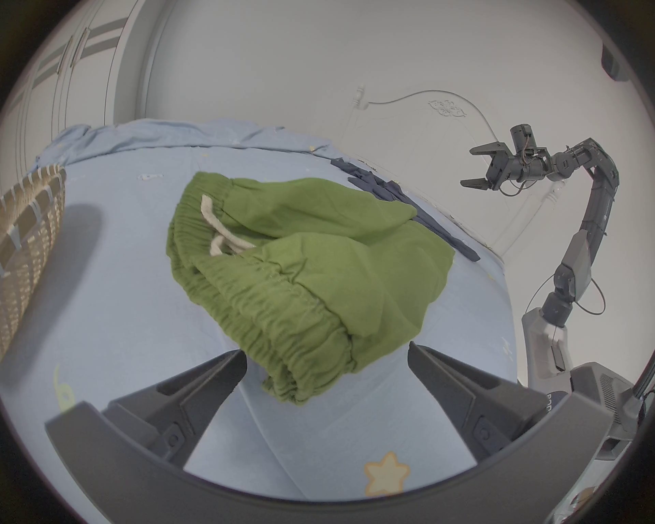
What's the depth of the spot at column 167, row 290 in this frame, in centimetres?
In this image, the depth of the spot at column 167, row 290 is roughly 11.0 centimetres.
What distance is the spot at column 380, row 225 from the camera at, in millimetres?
Seen from the camera, the spot at column 380, row 225 lies at a depth of 230 millimetres.
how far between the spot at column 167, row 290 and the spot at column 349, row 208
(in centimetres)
The distance from the spot at column 167, row 290 to the spot at column 349, row 208 is 18.5 centimetres.
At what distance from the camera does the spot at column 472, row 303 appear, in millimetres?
From where the picture was taken, the spot at column 472, row 303 is about 266 millimetres away.
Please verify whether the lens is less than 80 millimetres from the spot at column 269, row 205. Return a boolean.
False
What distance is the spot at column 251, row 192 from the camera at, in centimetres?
The spot at column 251, row 192 appears at a camera distance of 11.5 centimetres.
